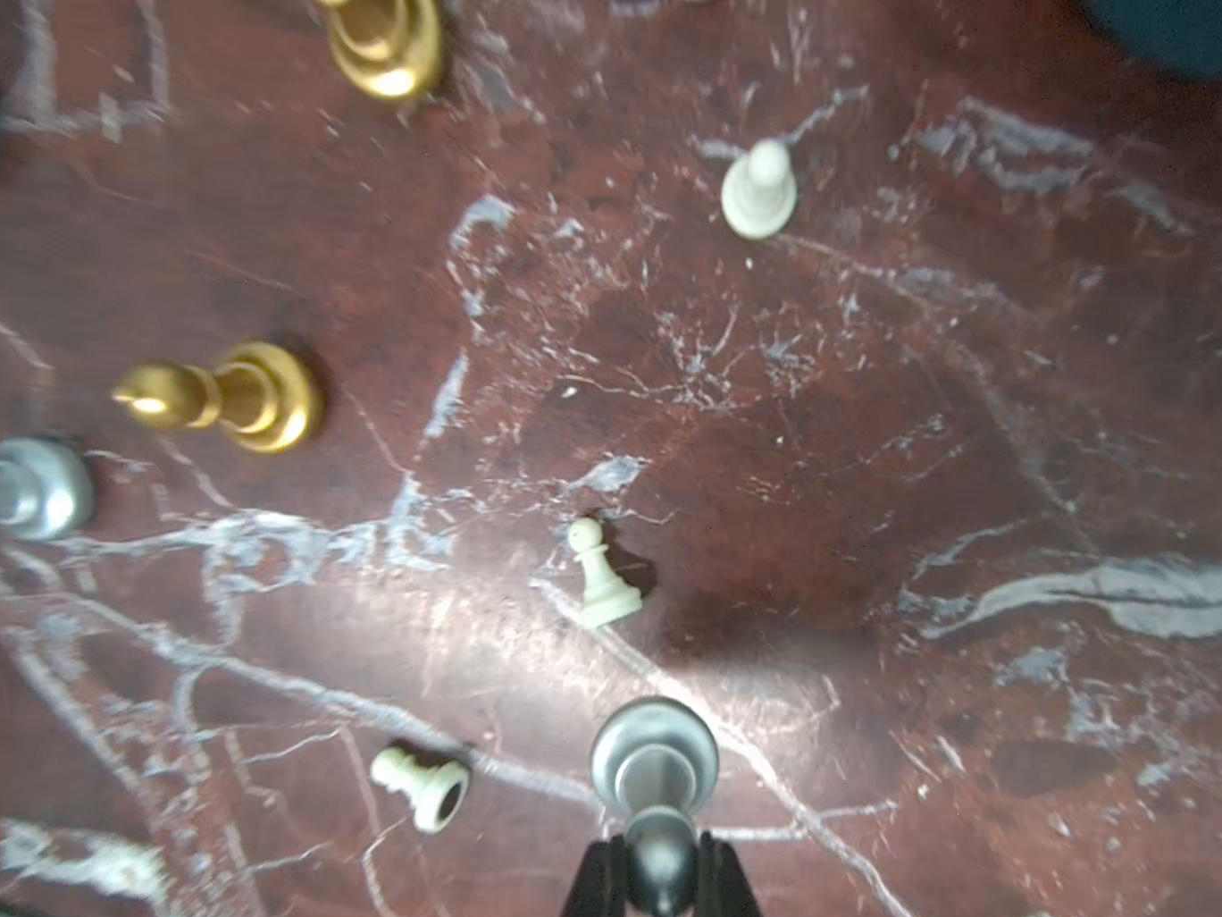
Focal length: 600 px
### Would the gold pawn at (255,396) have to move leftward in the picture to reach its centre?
no

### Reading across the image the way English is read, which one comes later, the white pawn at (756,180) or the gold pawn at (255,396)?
the white pawn

